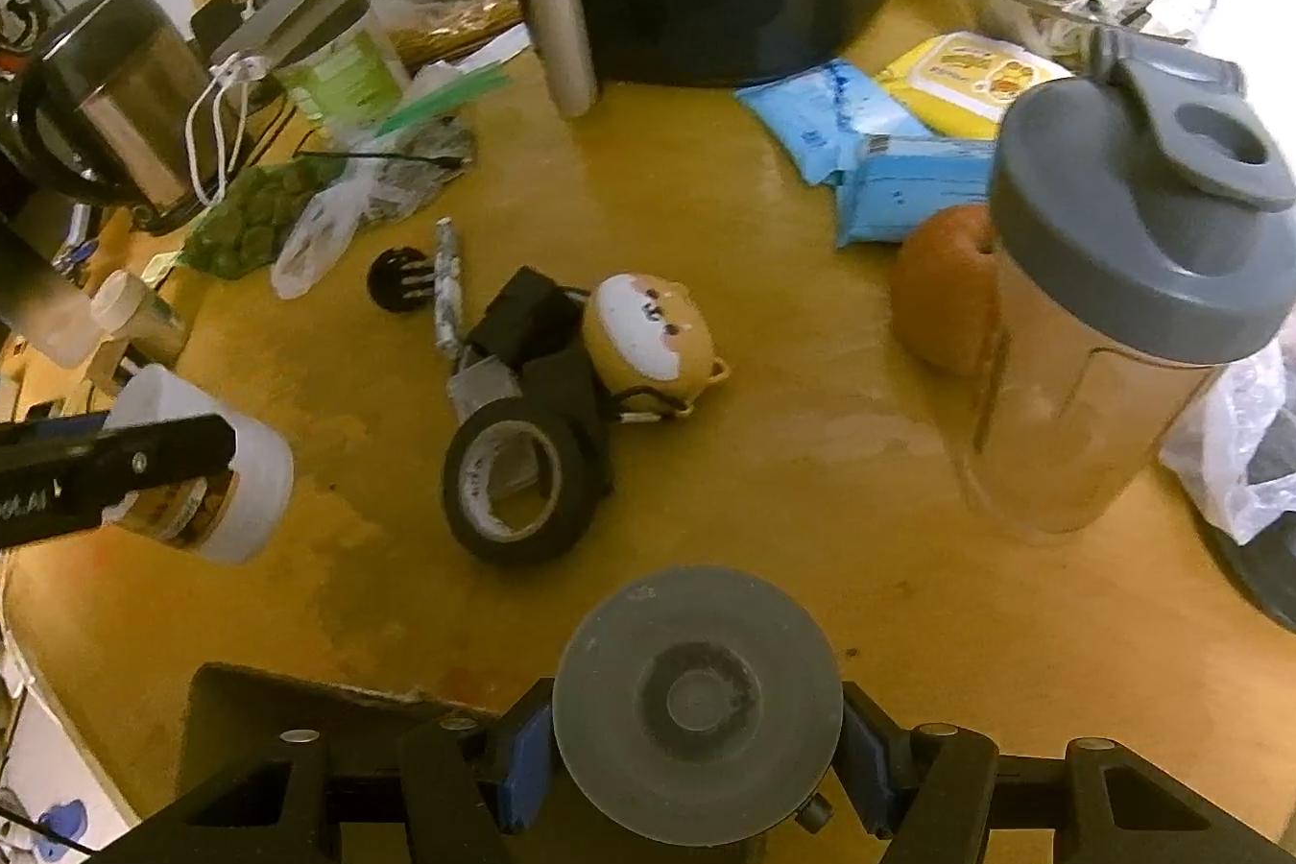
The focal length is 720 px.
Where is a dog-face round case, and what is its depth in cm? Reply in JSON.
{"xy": [647, 333], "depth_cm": 29.8}
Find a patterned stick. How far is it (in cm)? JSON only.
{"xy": [447, 280], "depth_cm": 37.0}
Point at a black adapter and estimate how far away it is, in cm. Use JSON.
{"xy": [527, 319], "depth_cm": 32.6}
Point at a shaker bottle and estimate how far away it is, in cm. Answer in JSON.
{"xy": [1122, 280], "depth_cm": 13.0}
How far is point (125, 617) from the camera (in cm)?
35.6
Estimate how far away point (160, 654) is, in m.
0.339
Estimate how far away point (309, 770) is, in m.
0.077
